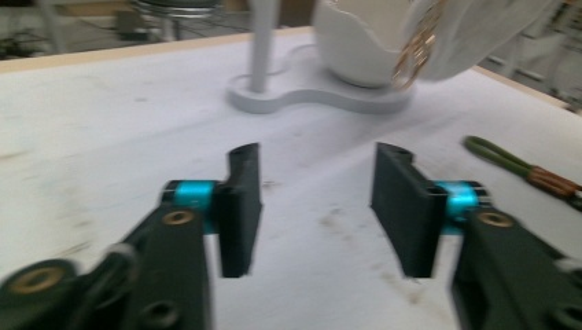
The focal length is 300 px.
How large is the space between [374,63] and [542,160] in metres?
0.215

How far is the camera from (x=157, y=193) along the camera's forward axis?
0.200 m

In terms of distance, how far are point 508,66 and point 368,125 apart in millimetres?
3056

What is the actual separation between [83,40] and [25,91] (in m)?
1.826

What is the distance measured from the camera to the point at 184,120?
0.872 ft

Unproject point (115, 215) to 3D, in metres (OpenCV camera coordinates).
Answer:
(-0.107, 0.031, 0.182)

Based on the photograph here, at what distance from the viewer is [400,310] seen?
0.167 metres

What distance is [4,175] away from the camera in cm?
19.0

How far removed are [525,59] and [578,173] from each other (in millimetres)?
2894

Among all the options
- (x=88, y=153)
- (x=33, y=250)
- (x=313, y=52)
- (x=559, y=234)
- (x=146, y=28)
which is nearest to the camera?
(x=33, y=250)

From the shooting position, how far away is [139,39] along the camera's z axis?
6.074ft

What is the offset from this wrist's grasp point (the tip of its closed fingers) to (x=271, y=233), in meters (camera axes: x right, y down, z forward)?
(-0.023, 0.036, 0.078)

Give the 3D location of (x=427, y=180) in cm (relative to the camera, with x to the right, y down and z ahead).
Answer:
(3.8, 0.4, 8.4)

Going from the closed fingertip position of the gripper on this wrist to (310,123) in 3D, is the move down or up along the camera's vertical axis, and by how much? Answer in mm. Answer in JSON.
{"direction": "up", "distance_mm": 49}

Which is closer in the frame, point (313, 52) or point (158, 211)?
point (158, 211)

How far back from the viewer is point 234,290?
160mm

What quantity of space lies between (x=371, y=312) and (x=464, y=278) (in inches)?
4.22

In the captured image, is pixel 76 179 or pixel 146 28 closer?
pixel 76 179

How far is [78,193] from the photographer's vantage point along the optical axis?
189mm

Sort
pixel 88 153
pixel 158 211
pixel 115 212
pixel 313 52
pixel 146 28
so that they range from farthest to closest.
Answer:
1. pixel 146 28
2. pixel 313 52
3. pixel 88 153
4. pixel 115 212
5. pixel 158 211

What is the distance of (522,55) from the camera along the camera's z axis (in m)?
2.503

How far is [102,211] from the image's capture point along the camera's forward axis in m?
0.182

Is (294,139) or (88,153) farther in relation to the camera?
(294,139)

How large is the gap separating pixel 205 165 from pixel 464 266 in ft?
0.628

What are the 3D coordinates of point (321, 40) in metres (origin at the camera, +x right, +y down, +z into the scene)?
(0.034, -0.137, 0.326)

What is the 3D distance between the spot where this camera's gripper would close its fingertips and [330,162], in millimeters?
145

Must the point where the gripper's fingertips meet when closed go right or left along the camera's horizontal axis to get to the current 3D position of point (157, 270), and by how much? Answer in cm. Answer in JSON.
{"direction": "left", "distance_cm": 3.5}
